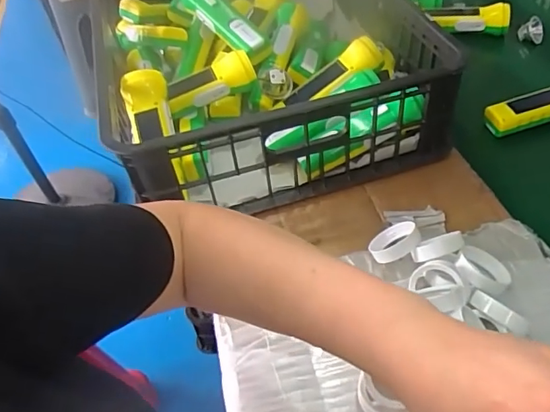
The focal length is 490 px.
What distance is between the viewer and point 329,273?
30.3 centimetres

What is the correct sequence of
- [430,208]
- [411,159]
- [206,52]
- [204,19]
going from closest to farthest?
[430,208], [411,159], [204,19], [206,52]

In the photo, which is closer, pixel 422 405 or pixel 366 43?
pixel 422 405

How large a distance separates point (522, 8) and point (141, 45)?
2.627 ft

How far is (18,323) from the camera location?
0.789 ft

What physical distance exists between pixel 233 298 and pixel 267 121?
20.5 cm

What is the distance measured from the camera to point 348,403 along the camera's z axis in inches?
16.36

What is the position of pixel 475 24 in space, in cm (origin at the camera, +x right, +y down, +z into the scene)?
(33.5, -30.4, 77.6)

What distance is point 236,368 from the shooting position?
44.2 centimetres

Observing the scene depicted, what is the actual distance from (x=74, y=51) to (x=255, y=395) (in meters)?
1.769

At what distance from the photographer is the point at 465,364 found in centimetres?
22.7

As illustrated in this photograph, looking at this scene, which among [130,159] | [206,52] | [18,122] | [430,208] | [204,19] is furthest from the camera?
[18,122]

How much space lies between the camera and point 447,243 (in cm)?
46.7

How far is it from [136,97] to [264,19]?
0.800ft

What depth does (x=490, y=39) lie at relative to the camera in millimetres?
789

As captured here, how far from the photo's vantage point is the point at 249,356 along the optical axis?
448 mm

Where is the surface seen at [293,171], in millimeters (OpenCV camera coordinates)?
(23, -42, 587)

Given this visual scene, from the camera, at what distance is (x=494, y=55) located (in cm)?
79.1

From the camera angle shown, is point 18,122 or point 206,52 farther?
point 18,122

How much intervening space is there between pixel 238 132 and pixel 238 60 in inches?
6.16

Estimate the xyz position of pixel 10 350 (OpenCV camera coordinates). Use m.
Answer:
(-0.122, 0.067, 0.238)

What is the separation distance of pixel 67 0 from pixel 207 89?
1375mm

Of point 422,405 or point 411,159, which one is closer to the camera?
point 422,405
